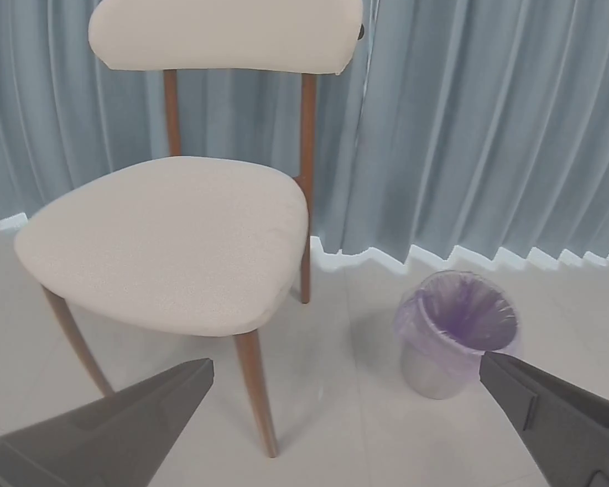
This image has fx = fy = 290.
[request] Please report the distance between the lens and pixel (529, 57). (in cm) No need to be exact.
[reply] 60 centimeters
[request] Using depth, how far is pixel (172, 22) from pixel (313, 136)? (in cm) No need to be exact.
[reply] 33 centimeters
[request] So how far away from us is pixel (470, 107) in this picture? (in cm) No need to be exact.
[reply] 70 centimeters
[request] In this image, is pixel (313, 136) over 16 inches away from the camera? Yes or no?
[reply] yes
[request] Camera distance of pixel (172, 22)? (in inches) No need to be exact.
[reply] 15 inches
